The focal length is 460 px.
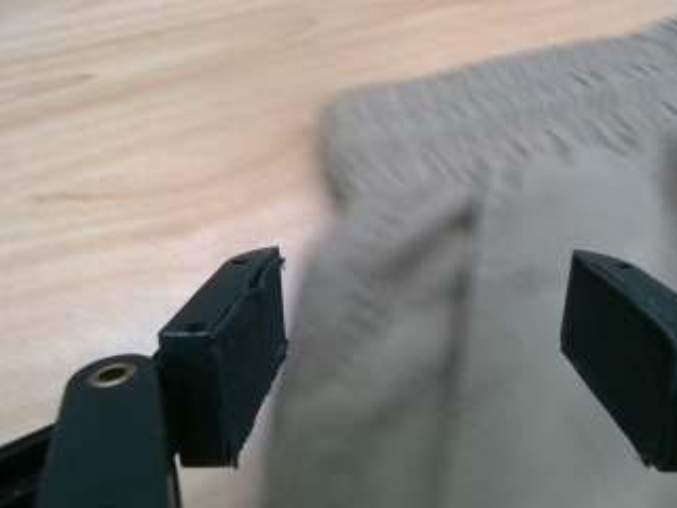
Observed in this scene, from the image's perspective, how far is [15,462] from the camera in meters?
0.063

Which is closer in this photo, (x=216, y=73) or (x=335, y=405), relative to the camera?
(x=335, y=405)

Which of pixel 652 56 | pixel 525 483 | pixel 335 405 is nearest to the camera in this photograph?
pixel 525 483

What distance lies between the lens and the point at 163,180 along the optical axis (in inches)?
6.75

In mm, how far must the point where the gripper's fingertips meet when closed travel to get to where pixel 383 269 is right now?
39

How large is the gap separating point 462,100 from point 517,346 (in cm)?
10.8

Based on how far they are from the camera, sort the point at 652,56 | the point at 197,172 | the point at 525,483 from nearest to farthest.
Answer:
1. the point at 525,483
2. the point at 197,172
3. the point at 652,56

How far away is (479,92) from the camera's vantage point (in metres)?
0.188

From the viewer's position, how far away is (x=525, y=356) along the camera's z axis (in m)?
0.122

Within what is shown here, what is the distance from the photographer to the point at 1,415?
0.135 m

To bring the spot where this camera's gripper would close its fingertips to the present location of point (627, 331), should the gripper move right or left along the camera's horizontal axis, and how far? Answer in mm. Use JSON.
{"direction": "right", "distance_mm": 29}

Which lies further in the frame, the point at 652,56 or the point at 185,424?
the point at 652,56

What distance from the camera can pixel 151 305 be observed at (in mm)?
148

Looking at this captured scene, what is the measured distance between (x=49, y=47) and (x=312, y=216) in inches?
5.74

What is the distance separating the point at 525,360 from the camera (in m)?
0.121

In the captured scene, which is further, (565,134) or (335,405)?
(565,134)

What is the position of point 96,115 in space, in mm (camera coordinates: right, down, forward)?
(-95, -54, 189)

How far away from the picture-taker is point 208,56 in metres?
0.203

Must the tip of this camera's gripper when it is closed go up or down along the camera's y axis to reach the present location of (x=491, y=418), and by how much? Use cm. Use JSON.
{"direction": "down", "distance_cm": 3.3}

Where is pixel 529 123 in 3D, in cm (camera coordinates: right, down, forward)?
(7.7, -5.2, 17.8)

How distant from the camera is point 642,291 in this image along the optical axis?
0.074 m

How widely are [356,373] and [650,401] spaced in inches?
3.19

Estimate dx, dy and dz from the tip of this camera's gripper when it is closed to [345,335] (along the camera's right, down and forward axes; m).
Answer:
(-0.017, 0.017, 0.028)

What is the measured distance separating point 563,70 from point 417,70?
0.064 meters

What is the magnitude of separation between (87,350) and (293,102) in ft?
0.378

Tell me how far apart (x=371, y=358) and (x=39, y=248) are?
0.380ft

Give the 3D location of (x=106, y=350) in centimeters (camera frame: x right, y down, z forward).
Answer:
(-6.8, 2.9, 14.2)
